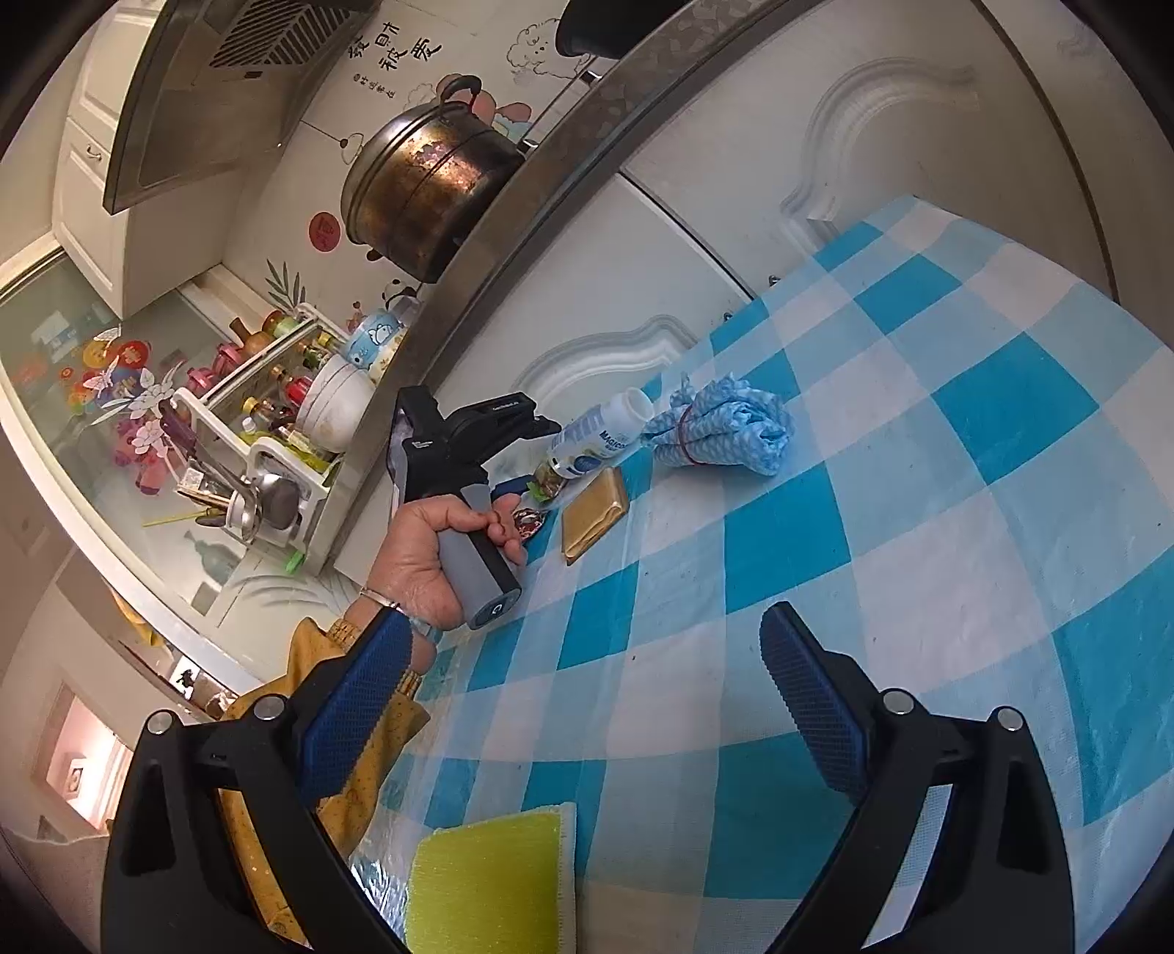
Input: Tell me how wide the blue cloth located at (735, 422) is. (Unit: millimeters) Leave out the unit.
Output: 40
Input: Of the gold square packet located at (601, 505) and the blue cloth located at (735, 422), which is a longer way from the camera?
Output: gold square packet
